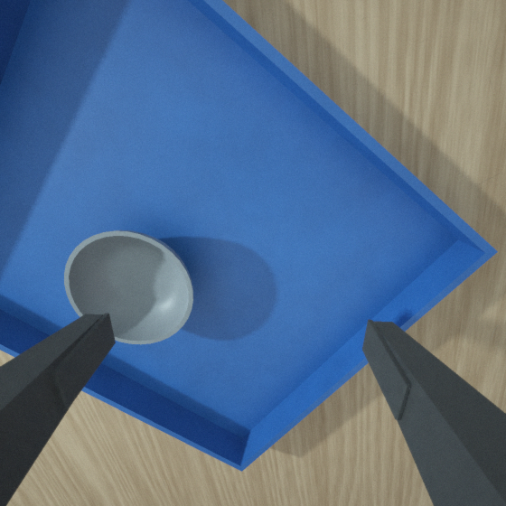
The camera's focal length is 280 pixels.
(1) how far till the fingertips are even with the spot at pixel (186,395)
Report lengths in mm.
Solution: Something like 90 millimeters.
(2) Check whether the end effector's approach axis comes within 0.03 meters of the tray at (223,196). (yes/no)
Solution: no
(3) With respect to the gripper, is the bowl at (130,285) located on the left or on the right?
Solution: Easy: left.
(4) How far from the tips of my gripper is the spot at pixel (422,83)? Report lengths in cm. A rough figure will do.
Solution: 17 centimeters from the fingertips.
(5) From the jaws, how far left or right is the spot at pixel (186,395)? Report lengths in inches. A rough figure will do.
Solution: Roughly 2 inches left.
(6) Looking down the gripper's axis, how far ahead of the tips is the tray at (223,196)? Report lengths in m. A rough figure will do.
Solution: 0.09 meters forward.
